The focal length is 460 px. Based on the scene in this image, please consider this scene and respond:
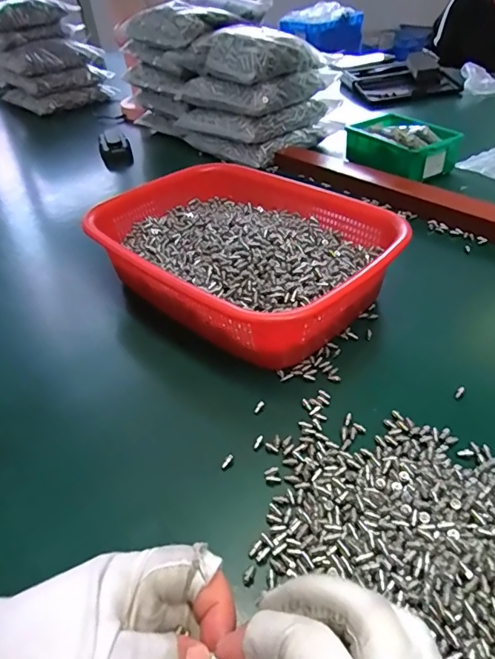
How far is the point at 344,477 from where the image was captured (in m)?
0.292

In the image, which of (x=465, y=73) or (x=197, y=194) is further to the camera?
(x=465, y=73)

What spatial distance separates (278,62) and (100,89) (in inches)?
25.88

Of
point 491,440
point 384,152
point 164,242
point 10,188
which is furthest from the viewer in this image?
point 10,188

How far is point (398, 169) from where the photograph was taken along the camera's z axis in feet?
2.086

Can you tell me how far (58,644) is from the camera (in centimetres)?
17.3

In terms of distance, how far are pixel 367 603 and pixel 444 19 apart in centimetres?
221.0

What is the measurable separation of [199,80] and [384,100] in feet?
1.440

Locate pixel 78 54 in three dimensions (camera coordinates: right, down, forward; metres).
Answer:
(-0.405, -0.659, 1.092)

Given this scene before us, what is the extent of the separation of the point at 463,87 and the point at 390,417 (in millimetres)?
911

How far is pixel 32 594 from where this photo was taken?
0.197 metres

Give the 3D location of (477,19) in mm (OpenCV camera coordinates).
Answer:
(813, -1096, 1613)

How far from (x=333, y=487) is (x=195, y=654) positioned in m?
0.135

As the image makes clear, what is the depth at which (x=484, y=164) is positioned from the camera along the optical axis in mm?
662

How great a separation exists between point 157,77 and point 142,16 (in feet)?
0.306

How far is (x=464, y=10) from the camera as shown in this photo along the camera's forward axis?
1.661m

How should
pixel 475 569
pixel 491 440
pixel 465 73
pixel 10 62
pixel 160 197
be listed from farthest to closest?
pixel 10 62 → pixel 465 73 → pixel 160 197 → pixel 491 440 → pixel 475 569

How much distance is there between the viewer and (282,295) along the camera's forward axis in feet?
1.261

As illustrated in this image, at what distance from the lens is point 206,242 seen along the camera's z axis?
447 millimetres

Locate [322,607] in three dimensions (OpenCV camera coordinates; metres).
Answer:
(0.029, 0.107, 0.176)

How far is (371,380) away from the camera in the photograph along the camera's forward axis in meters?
0.364

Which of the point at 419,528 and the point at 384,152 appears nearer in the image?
the point at 419,528
